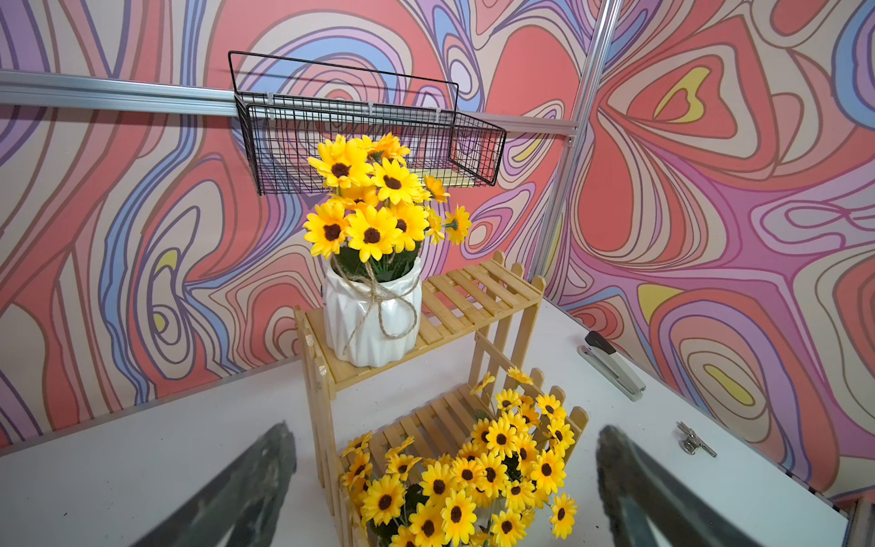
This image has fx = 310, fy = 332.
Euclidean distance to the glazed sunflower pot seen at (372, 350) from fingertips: 17.8 centimetres.
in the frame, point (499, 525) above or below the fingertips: Below.
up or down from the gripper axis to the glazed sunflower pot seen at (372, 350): Down.
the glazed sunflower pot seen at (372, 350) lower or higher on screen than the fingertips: Higher.
